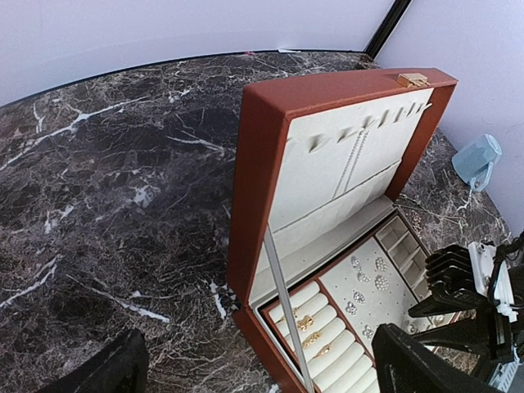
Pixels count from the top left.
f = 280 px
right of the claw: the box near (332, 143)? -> yep
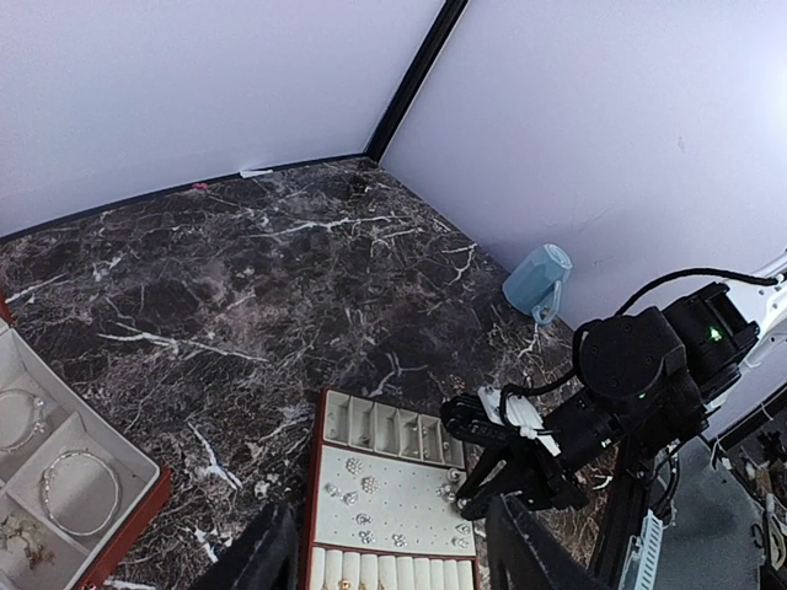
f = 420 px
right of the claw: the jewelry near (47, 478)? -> nope
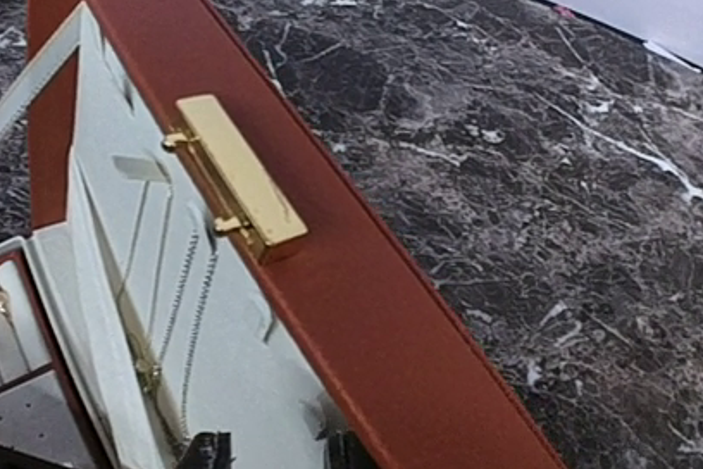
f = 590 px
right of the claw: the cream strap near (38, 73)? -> nope
